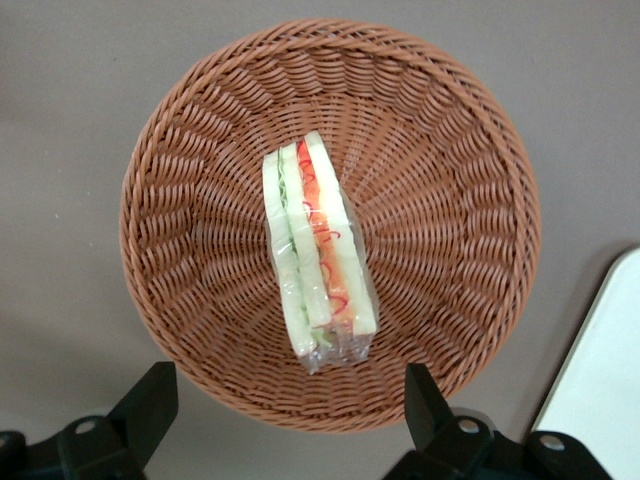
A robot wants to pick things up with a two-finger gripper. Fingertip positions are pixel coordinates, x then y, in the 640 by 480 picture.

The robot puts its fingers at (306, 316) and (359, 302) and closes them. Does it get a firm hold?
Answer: No

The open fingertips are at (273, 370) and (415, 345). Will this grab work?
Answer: No

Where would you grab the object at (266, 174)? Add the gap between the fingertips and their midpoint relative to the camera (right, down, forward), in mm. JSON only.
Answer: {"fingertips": [[257, 280], [395, 297]], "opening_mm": 81, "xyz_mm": [2, 26, 227]}

